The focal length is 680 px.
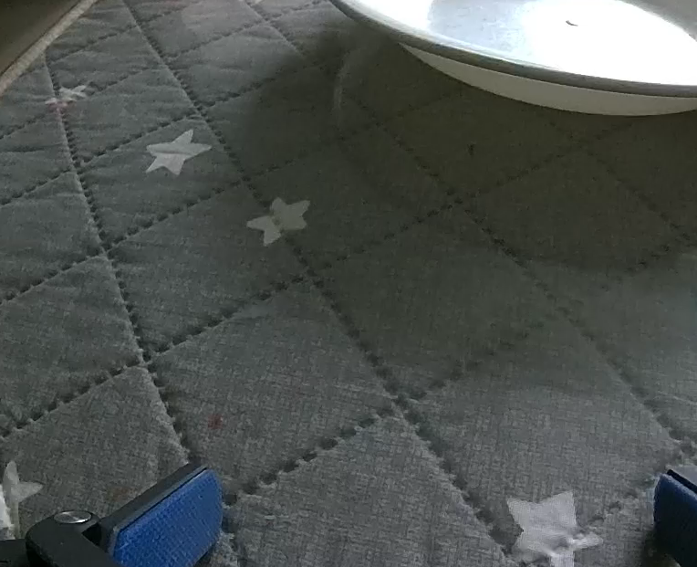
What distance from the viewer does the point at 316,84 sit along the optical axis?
275 millimetres

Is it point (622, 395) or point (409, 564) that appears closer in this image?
point (409, 564)

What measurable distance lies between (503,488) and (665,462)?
0.042 meters

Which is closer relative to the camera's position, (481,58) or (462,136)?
(481,58)

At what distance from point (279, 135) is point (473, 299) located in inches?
4.15

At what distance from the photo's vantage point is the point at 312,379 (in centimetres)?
18.1

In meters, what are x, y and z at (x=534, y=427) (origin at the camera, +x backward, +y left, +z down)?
(-0.165, -0.046, 0.036)

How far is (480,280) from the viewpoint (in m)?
0.198

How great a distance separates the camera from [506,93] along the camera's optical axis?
23.3 centimetres

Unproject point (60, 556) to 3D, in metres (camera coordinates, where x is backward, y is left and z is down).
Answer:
(-0.085, 0.042, 0.037)

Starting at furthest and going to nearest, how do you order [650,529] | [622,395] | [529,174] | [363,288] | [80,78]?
[80,78]
[529,174]
[363,288]
[622,395]
[650,529]

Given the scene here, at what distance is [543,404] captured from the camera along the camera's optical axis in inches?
6.64

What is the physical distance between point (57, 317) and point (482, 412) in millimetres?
135

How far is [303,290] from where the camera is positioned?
0.662 feet

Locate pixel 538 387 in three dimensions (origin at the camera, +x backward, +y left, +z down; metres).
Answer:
(-0.172, -0.049, 0.027)

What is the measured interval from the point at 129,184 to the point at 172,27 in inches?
4.91

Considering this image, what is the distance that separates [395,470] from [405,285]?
5.9cm

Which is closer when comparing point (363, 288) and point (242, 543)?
point (242, 543)

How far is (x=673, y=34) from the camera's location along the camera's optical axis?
0.920 feet

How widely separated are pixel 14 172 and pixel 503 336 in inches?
8.24

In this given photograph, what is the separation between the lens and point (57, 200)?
0.245 m

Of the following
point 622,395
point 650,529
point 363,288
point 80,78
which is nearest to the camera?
point 650,529

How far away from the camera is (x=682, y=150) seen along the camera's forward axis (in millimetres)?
229
